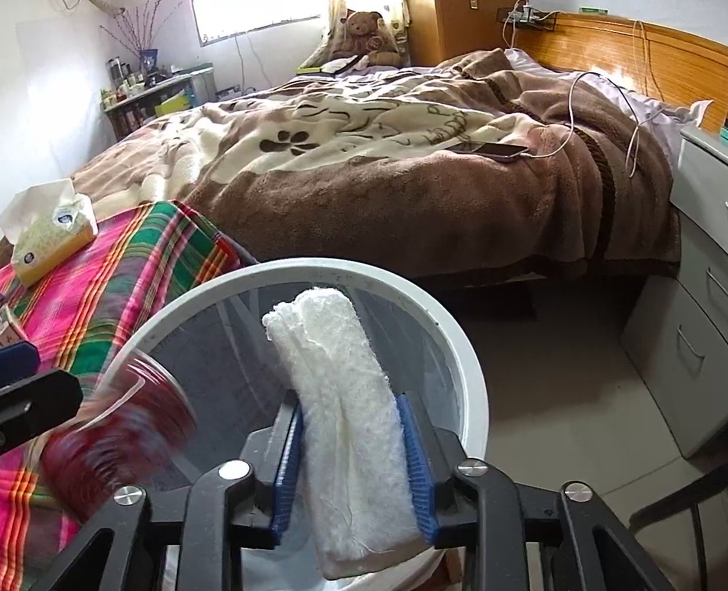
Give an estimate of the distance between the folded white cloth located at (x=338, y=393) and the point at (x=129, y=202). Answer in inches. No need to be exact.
Around 29 in

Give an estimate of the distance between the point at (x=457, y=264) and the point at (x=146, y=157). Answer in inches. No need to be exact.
Around 38 in

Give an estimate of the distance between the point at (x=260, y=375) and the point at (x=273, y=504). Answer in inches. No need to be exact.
Around 10 in

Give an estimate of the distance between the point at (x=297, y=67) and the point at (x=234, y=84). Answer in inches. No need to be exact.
Around 19 in

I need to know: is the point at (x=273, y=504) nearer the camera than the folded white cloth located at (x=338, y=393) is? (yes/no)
Yes

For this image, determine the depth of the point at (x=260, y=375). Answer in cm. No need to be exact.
Around 30 cm

